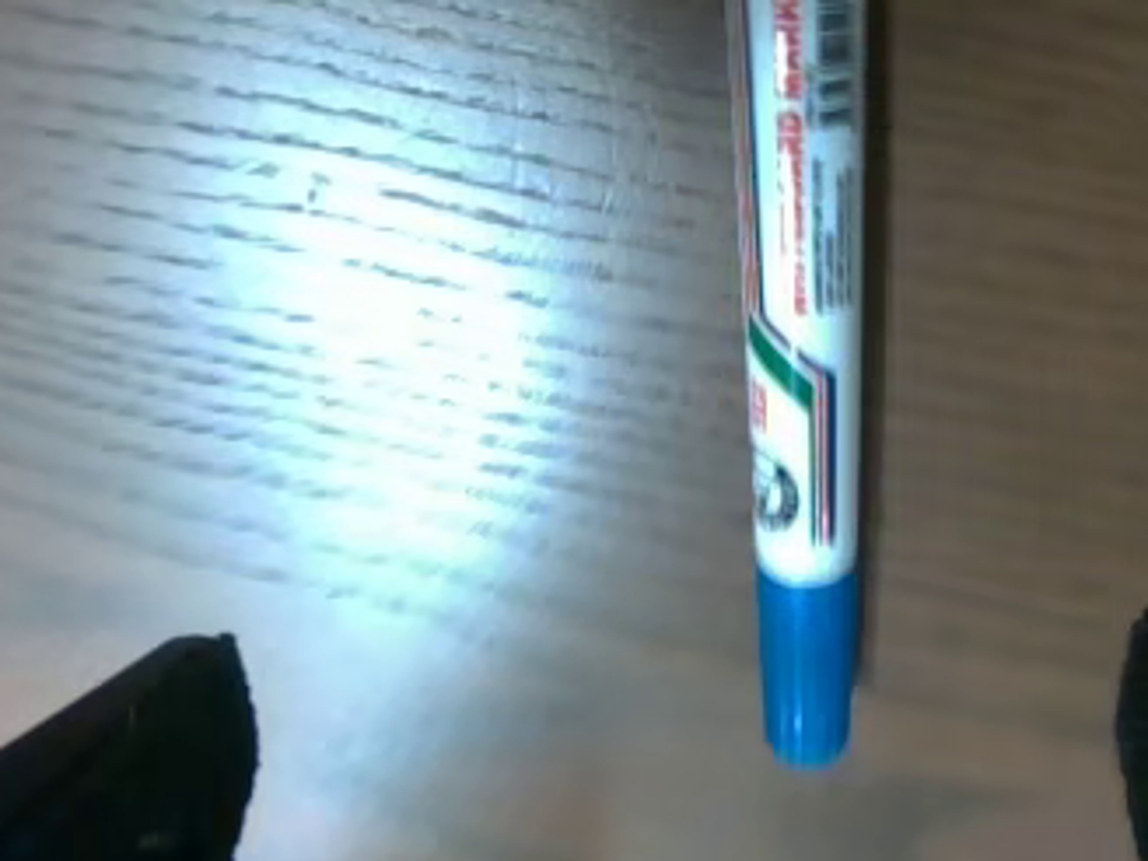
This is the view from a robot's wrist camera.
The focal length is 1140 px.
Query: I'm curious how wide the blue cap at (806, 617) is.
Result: 1.4 cm
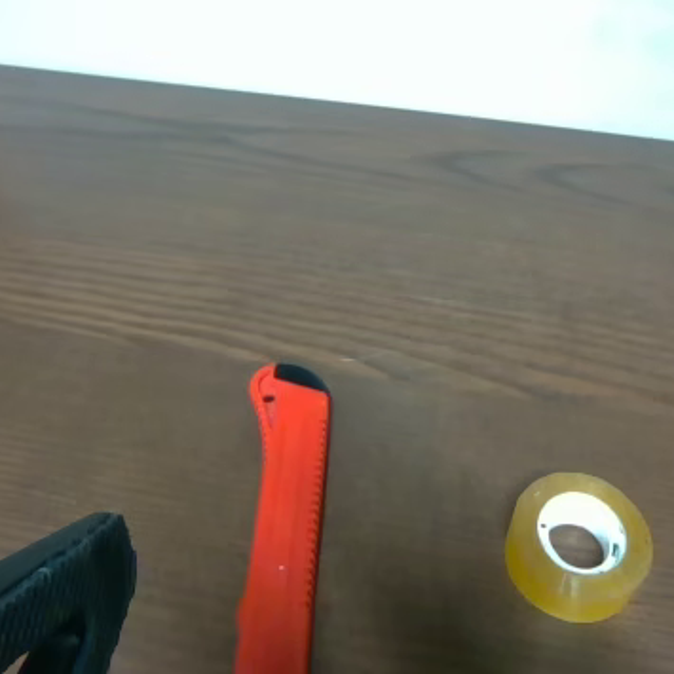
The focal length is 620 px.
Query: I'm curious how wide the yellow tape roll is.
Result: 5.3 cm
